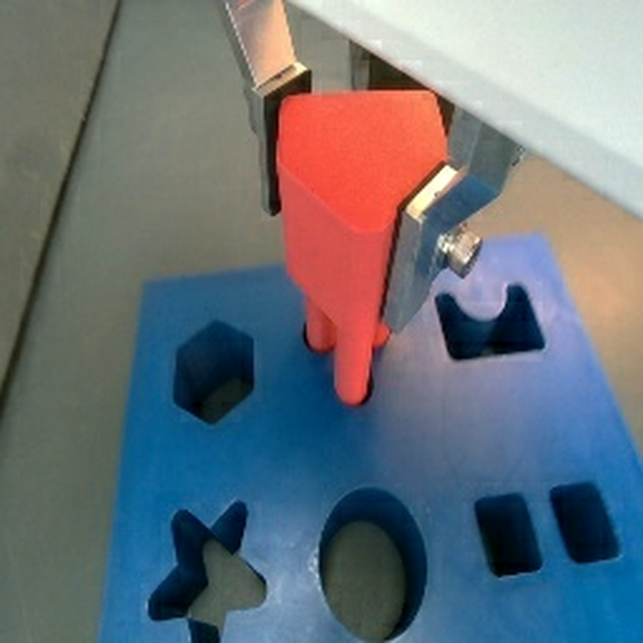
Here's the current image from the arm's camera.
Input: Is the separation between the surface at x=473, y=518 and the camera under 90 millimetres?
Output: no
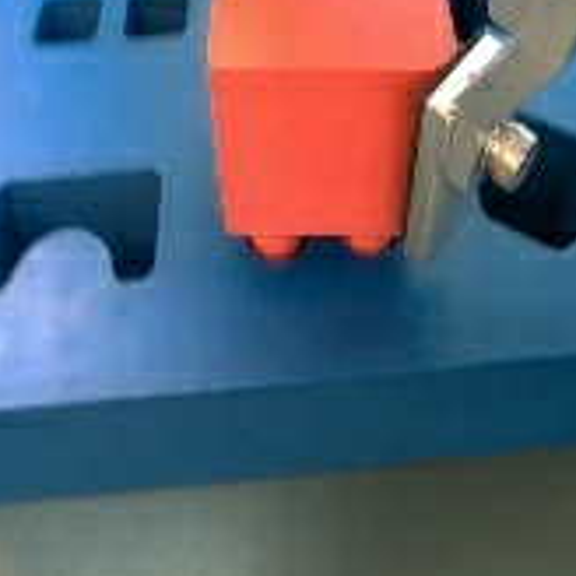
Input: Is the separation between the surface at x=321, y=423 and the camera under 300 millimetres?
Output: yes
